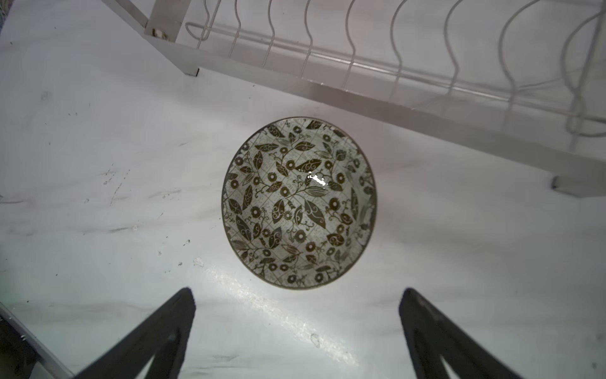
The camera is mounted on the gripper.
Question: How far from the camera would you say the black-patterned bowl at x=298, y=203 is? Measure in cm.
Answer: 20.4cm

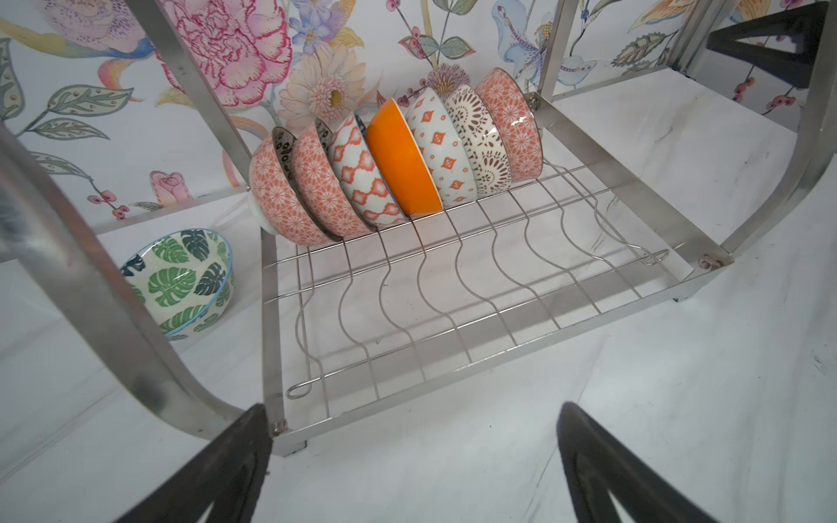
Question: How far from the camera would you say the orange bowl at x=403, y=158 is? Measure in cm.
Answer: 25.3cm

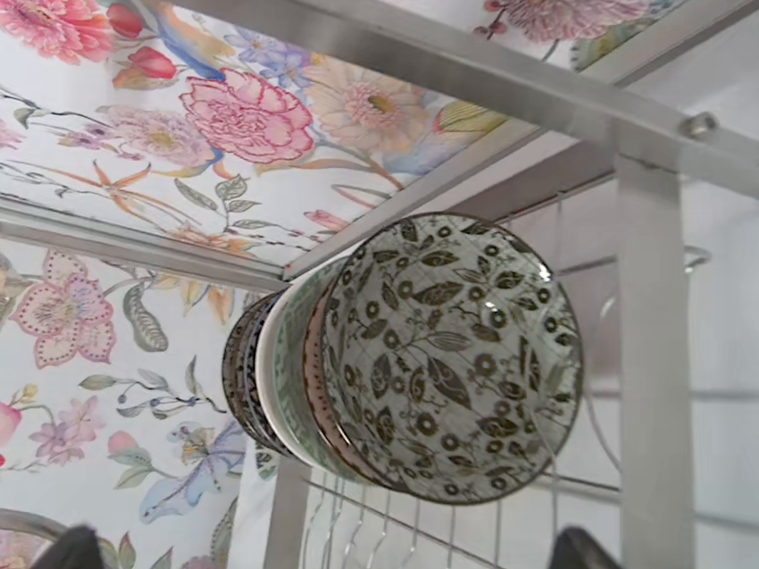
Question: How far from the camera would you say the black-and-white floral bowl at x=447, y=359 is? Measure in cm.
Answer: 30.1cm

